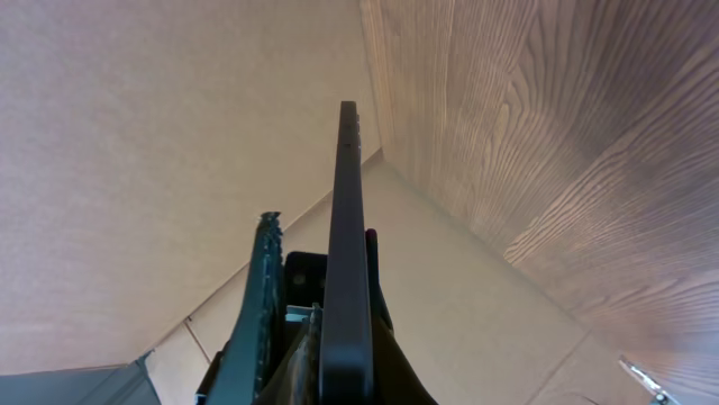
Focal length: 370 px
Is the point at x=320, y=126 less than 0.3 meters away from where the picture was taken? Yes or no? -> No.
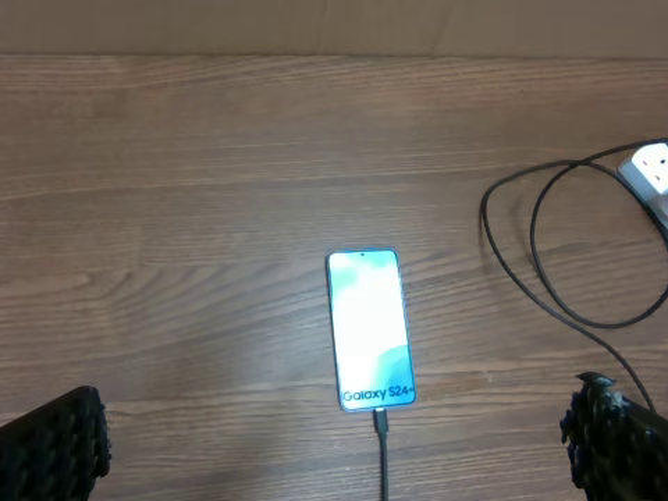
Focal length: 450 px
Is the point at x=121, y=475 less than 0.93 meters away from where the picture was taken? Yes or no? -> Yes.
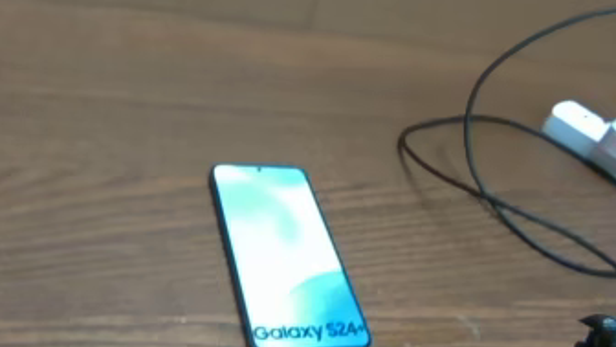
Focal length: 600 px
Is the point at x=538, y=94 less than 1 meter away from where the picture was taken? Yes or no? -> Yes.
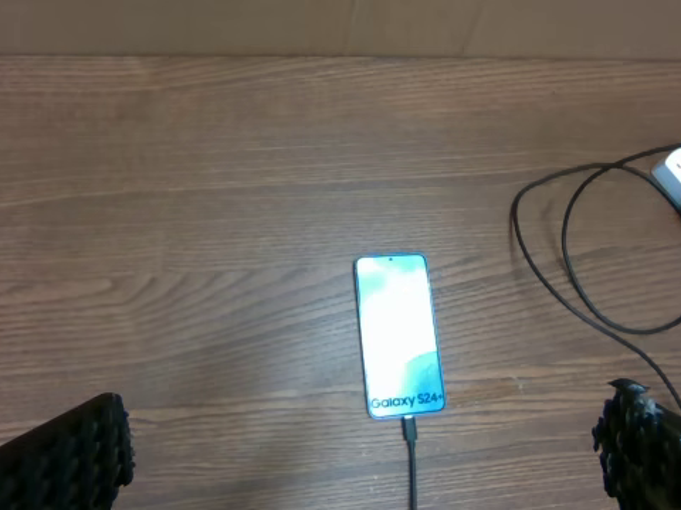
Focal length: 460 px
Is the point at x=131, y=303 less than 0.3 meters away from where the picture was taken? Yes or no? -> No.
